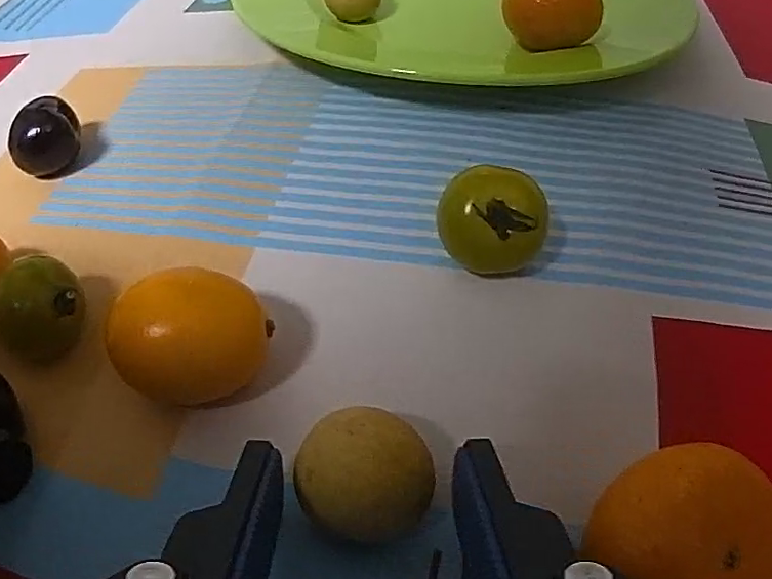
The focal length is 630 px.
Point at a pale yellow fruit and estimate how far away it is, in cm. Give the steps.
Pixel: (363, 474)
Endpoints: (301, 443), (429, 507)
Apparent span = √((429 - 301)² + (507 - 443)²) = 143 px
True span ≈ 2.7 cm
Depth = focal length · true span / apparent span = 630 · 2.7 / 143 = 11.9 cm
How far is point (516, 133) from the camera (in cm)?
20.9
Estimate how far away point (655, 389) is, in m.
0.142
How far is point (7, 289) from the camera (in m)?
0.145
